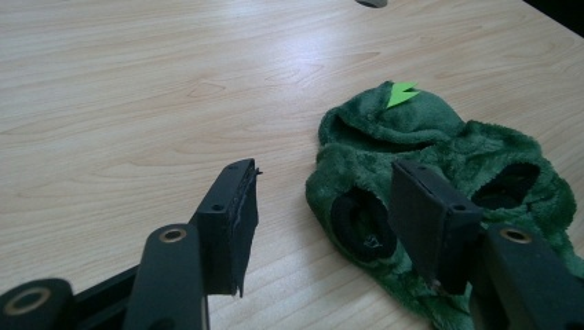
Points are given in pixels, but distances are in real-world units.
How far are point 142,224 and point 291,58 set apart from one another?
20.1 cm

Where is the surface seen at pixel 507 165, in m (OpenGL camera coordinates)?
(0.144, 0.000, -0.198)

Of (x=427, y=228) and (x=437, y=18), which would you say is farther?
(x=437, y=18)

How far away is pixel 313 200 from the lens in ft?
0.588

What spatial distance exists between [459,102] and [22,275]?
35.3 centimetres

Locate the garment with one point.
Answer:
(441, 165)

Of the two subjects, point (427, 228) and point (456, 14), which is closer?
point (427, 228)

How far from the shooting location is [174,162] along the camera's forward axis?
20.9 centimetres

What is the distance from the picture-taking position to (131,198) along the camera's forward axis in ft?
0.621

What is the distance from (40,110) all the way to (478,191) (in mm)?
314

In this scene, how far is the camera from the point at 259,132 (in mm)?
234

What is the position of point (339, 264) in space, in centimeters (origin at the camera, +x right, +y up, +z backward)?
(2.9, -6.1, -18.3)

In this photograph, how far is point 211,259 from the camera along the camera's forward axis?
7.3 centimetres

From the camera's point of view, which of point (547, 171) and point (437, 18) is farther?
point (437, 18)

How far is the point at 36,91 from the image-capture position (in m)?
0.228

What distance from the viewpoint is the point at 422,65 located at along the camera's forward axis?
0.316m

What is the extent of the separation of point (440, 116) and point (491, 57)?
0.181 meters

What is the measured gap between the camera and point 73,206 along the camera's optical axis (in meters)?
0.181
